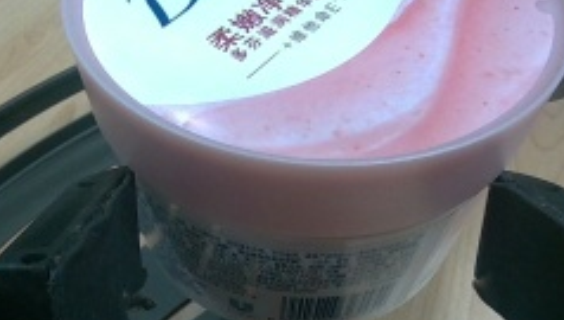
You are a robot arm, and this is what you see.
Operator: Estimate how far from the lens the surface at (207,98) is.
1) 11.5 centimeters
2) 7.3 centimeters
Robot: 2
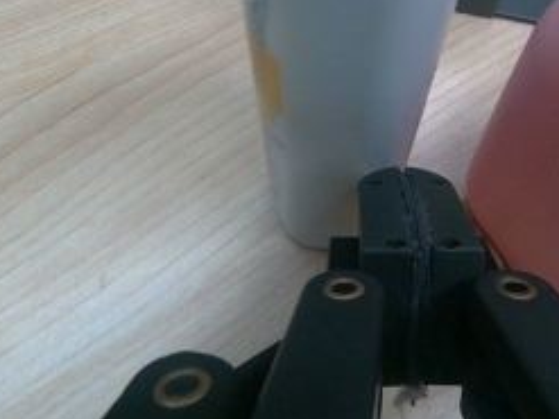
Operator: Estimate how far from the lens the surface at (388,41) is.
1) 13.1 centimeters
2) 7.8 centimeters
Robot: 2
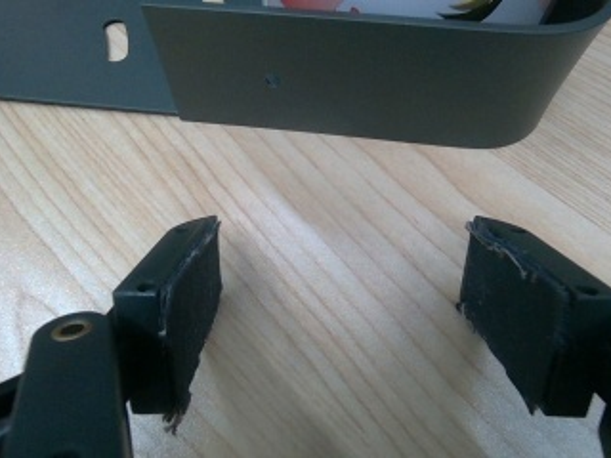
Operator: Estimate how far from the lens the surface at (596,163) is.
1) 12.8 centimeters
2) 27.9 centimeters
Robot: 1
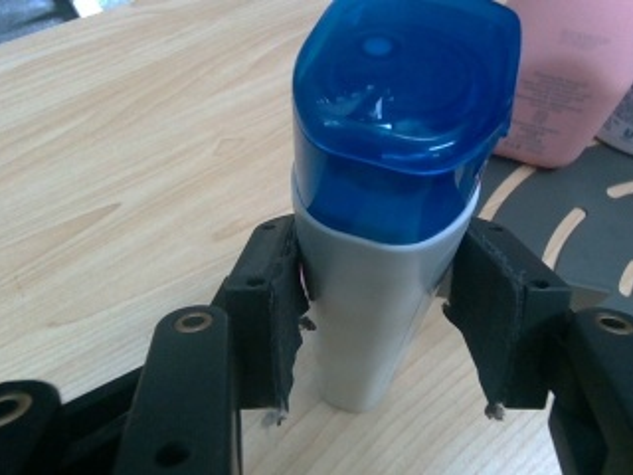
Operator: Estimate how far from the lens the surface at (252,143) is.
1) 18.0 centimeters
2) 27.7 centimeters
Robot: 2
